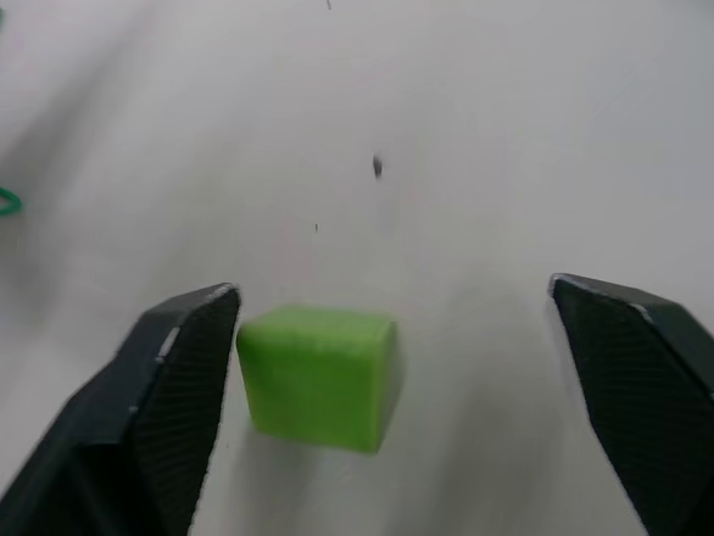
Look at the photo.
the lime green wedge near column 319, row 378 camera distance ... 9.3 centimetres
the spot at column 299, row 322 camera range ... 9.4 centimetres
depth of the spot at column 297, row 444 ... 10.5 centimetres
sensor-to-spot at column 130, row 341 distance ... 6.9 centimetres
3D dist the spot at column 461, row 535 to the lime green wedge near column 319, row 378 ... 4.0 centimetres
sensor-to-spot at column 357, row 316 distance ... 10.6 centimetres
